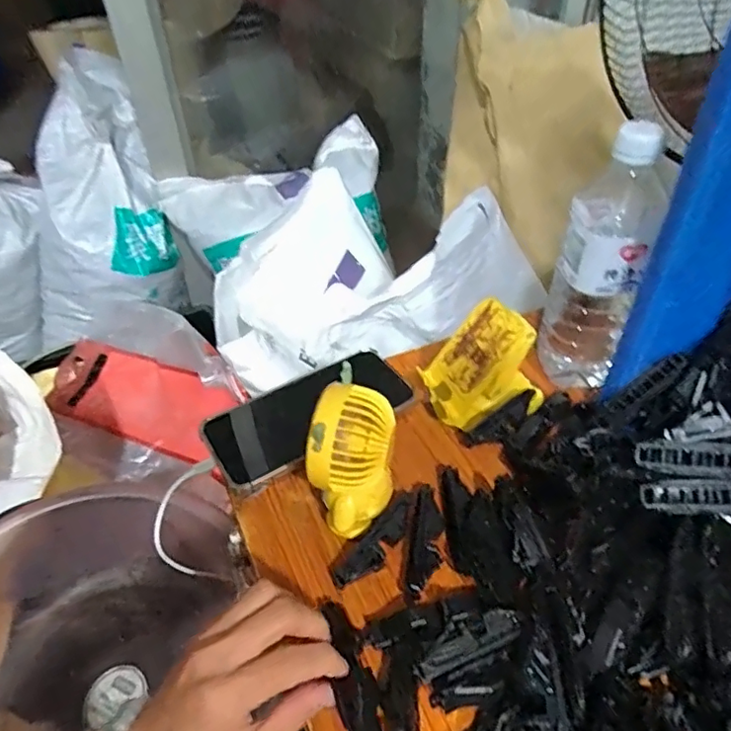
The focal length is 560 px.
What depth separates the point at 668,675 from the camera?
0.290 meters

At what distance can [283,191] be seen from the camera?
104.3 cm

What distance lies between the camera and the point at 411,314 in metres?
0.733

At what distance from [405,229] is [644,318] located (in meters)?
1.505

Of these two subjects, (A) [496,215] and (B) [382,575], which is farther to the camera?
(A) [496,215]

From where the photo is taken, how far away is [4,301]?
104.4cm

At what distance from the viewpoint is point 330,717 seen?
1.000ft

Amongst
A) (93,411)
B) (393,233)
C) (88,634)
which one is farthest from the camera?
(393,233)

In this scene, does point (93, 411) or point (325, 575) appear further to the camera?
point (93, 411)

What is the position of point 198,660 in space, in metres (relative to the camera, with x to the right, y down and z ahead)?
(-0.082, 0.145, 0.275)

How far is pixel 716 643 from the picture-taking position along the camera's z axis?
0.914 ft

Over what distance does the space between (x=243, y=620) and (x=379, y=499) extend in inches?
4.66

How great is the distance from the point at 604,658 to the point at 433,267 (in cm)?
49.7

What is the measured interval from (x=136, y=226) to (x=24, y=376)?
0.374 metres

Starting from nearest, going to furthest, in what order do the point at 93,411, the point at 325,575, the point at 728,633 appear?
the point at 728,633 < the point at 325,575 < the point at 93,411

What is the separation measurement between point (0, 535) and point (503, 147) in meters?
0.862

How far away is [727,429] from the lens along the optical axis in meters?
0.338

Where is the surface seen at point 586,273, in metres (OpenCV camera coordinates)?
(0.165, -0.069, 0.418)

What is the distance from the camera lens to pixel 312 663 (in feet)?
0.945

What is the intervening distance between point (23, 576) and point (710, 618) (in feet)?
2.114

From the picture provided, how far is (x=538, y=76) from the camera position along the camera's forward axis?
0.930 m

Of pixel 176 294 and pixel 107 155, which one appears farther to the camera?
pixel 176 294

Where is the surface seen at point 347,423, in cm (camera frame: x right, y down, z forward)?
(-1.1, 3.4, 33.1)
